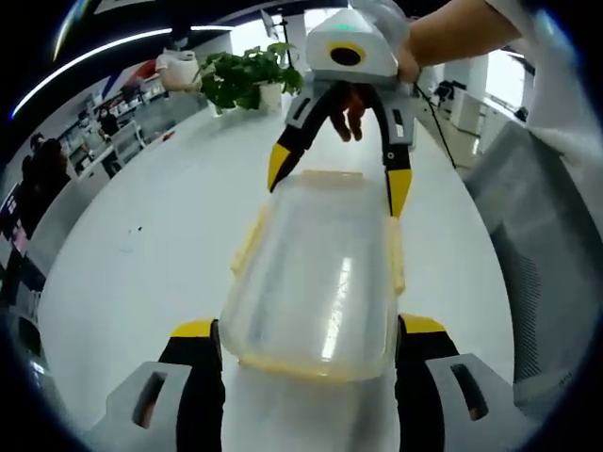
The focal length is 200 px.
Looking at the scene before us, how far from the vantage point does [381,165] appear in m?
0.333

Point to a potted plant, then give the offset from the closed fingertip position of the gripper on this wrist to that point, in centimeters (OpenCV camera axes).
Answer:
[247,77], offset (-18.0, -50.8, 34.6)

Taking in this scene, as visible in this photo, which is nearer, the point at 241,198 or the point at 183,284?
the point at 183,284

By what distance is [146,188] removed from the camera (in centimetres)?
38.6

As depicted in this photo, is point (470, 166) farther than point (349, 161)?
Yes

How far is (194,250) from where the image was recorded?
0.783ft

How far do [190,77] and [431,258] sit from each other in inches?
62.28

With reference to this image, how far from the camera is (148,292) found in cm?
19.6

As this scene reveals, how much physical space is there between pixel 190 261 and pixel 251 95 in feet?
1.869

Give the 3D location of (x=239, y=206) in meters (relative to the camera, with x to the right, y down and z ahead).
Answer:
(-0.101, -0.030, 0.289)

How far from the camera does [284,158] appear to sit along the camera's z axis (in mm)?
187

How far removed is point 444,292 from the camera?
0.169 metres

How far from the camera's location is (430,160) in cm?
34.0

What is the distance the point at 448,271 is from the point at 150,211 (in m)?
0.508

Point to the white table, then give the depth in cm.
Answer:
(151, 255), 23.9 cm

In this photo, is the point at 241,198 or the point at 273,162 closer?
the point at 273,162

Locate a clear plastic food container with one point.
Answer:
[320,273]

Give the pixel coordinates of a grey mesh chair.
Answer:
(541, 255)

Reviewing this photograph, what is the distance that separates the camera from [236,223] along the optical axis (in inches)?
10.44

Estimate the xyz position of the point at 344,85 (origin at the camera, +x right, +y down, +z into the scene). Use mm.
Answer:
(38, -141, 160)

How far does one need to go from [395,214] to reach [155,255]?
320mm
